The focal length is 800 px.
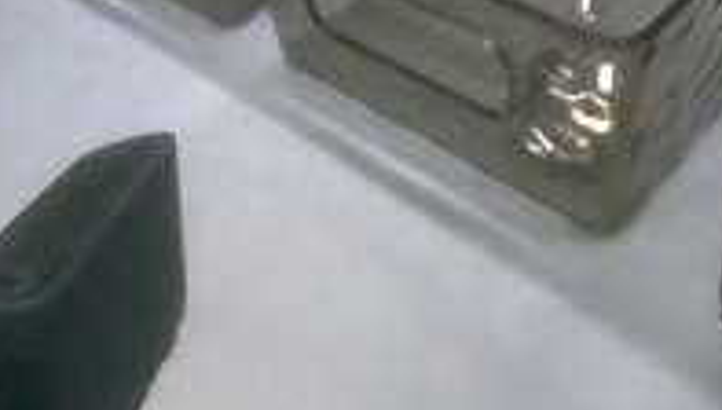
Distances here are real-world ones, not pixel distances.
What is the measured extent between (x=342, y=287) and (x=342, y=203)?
1.29 inches

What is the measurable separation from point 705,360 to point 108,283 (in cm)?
17.9

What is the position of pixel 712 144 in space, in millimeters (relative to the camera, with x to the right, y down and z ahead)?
(113, -20, 252)

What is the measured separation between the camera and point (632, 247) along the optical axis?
0.767ft

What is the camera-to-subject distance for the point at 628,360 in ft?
0.698

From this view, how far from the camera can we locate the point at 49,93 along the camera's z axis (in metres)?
0.323

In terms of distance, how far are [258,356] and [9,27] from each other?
0.720 ft

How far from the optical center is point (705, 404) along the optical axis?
0.202 meters

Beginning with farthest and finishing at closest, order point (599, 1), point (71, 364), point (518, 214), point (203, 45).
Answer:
point (203, 45)
point (599, 1)
point (518, 214)
point (71, 364)

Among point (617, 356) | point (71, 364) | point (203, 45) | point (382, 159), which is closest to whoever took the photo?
point (71, 364)

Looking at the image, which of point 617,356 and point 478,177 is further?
point 478,177

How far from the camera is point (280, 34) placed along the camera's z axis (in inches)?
11.63

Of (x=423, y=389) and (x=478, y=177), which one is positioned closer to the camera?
(x=423, y=389)

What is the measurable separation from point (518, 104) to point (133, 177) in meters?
0.154

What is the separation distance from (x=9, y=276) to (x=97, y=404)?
1.5 centimetres

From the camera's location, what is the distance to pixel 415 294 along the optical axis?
0.236 metres

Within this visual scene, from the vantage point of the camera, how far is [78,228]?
0.074m

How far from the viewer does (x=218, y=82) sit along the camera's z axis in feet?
1.020

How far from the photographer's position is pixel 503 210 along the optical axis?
0.250 metres

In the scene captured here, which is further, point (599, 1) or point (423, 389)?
point (599, 1)

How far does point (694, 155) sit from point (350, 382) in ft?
0.425

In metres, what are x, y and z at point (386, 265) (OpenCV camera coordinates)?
(0.008, 0.018, 0.244)

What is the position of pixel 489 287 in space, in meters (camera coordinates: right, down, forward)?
(0.037, 0.023, 0.233)
